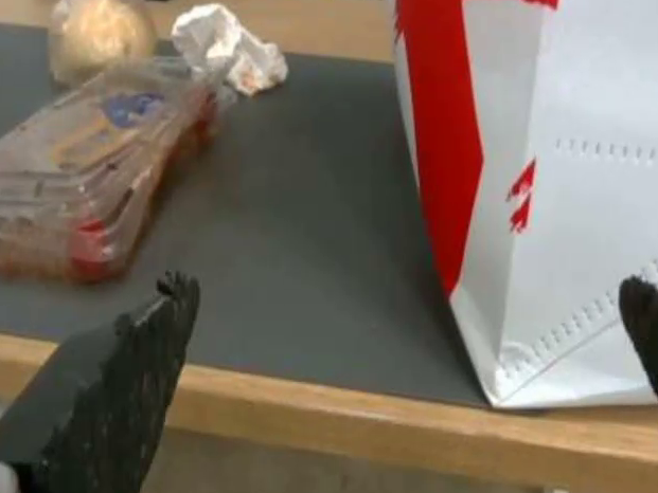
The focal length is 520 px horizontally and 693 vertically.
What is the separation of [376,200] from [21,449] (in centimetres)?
31.7

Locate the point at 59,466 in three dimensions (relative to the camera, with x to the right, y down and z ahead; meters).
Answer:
(-0.040, 0.025, 0.078)

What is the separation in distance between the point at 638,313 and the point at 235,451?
1.135m

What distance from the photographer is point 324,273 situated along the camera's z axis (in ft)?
1.050

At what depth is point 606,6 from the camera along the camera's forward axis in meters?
0.178

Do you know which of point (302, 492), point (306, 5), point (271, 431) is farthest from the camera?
point (302, 492)

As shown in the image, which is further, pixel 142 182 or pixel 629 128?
pixel 142 182

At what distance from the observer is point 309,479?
1.096 meters

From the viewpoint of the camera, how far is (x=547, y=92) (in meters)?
0.191

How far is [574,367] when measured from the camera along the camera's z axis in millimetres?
221

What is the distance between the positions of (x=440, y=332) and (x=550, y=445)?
0.075 metres

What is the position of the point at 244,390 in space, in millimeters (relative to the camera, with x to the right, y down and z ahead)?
(-41, 53, 255)

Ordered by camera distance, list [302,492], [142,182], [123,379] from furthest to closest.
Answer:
[302,492], [142,182], [123,379]

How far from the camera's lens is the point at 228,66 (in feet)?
1.586

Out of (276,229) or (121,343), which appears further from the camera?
(276,229)

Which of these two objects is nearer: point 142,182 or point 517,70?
point 517,70

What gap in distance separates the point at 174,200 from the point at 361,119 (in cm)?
18.1

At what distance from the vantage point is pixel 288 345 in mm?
277

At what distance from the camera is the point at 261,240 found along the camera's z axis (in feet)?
1.134

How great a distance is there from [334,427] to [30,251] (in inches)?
7.32

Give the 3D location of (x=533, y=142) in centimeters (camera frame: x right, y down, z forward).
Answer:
(7.9, -3.1, 19.7)

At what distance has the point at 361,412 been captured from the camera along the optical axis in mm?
241

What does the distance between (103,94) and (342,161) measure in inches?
7.10
